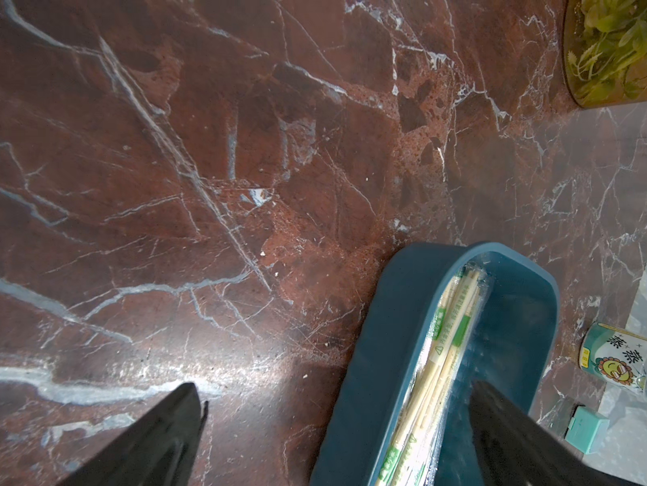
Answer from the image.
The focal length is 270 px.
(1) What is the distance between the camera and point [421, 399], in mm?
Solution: 226mm.
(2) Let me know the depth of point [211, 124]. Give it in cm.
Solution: 14.5cm.
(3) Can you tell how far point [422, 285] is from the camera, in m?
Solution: 0.159m.
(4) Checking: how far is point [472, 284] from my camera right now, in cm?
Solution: 23.2cm.
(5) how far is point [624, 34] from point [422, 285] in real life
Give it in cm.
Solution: 30.5cm.
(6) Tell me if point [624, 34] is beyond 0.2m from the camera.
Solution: Yes.
